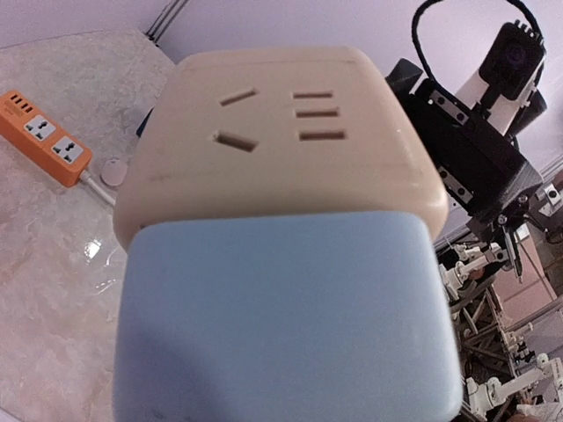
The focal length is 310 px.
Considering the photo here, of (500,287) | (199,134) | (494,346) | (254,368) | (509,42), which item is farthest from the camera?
(500,287)

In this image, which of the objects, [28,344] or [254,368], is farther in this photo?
[28,344]

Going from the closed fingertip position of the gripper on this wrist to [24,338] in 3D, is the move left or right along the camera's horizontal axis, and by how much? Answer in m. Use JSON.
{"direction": "left", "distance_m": 0.240}

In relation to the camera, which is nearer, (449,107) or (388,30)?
(449,107)

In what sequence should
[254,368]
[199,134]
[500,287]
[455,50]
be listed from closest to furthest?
1. [254,368]
2. [199,134]
3. [455,50]
4. [500,287]

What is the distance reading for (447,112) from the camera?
204mm

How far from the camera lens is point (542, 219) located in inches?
27.35

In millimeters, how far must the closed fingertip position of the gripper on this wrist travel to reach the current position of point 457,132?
193

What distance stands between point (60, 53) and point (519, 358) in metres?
4.38

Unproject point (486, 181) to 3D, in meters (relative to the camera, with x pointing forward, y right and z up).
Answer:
(0.185, 0.143, 0.021)

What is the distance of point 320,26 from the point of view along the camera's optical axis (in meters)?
0.65

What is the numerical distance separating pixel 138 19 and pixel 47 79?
373 millimetres

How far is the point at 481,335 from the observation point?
2.71 meters

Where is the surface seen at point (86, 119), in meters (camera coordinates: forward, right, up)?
(0.394, -0.297, 0.141)

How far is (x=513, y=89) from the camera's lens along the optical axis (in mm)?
158

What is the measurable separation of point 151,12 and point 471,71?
82.1cm

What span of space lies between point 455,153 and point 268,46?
64.8 cm

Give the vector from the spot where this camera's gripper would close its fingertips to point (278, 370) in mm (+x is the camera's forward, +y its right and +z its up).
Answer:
(-62, -2, 32)

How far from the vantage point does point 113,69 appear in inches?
19.66

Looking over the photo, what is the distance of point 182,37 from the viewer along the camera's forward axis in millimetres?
731

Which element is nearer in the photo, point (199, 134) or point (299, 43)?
point (199, 134)

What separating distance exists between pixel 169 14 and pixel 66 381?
845mm

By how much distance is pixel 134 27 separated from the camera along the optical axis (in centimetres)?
63.3

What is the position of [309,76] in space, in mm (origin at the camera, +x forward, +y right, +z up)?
(70, 6, 32)

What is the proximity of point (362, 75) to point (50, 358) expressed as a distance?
0.32 metres

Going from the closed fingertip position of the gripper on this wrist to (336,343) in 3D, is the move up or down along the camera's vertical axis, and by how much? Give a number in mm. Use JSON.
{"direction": "up", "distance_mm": 35}

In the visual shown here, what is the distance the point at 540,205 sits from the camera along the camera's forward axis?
2.397ft
